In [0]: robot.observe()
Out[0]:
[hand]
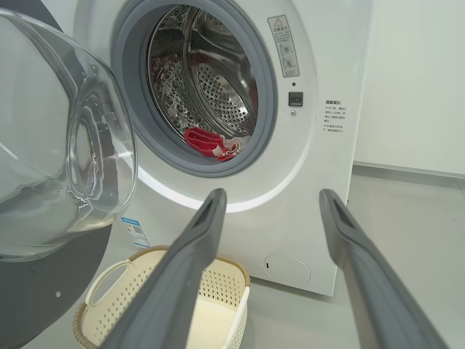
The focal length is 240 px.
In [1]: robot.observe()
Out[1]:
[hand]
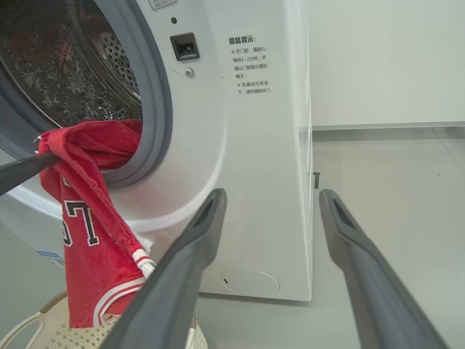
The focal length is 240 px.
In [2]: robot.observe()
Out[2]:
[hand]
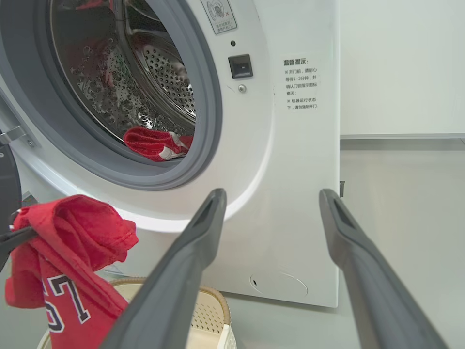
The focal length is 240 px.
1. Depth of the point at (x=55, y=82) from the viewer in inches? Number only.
15
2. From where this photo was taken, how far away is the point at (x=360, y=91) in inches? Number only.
27
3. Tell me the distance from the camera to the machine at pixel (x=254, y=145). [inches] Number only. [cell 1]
9
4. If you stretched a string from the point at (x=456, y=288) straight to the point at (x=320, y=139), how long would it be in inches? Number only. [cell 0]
20
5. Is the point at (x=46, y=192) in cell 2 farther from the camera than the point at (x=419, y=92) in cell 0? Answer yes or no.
no
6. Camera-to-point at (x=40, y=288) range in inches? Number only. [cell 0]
10
